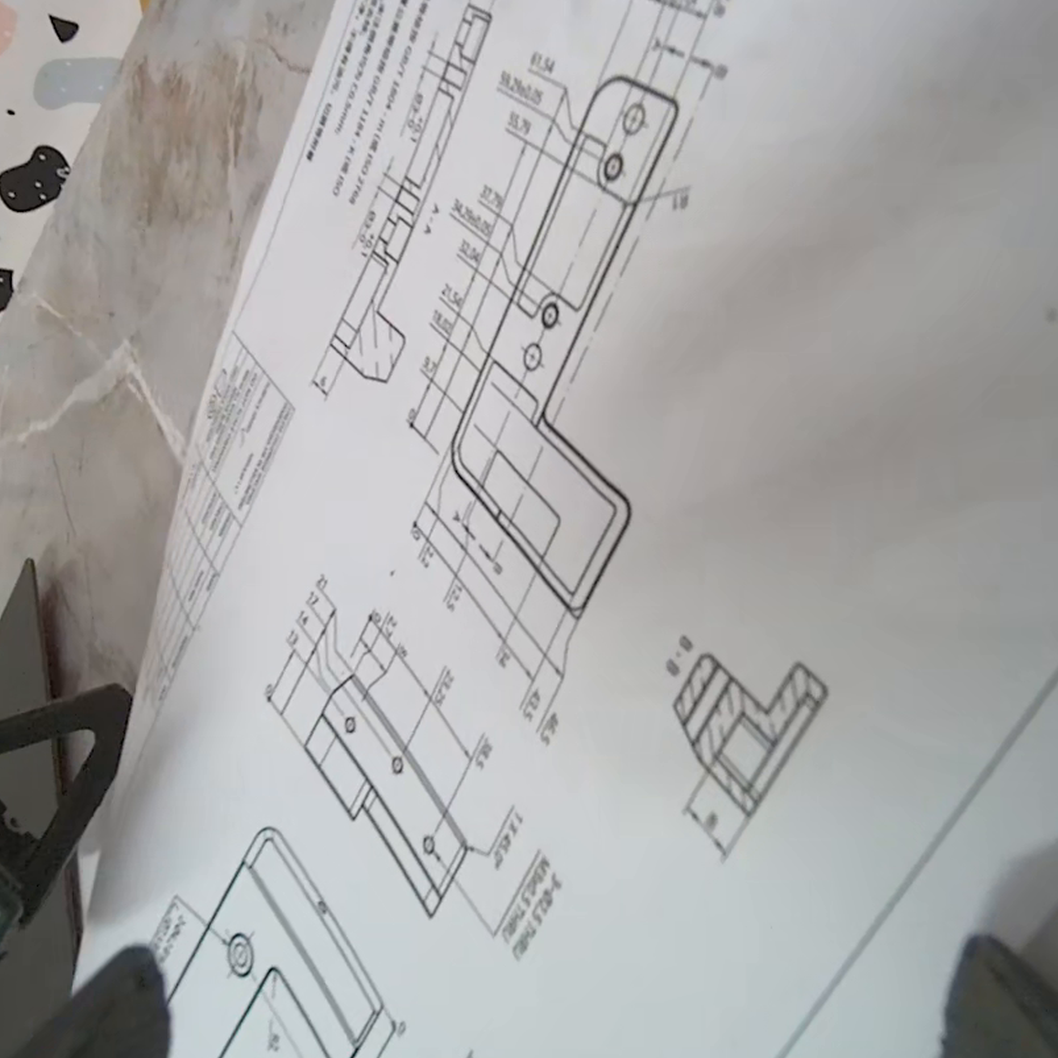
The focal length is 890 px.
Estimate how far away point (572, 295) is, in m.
0.147
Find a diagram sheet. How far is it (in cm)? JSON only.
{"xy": [899, 256], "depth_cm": 10.6}
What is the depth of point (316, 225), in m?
0.212
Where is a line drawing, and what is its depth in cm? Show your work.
Location: (741, 729)
Edge pixels: (674, 703), (780, 770)
Apparent size = sqrt((780 - 674)^2 + (770 - 703)^2) = 125 px
Real size ≈ 1.7 cm
Distance = focal length * real size / apparent size = 890 * 1.7 / 125 = 12.1 cm
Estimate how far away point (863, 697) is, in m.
0.106
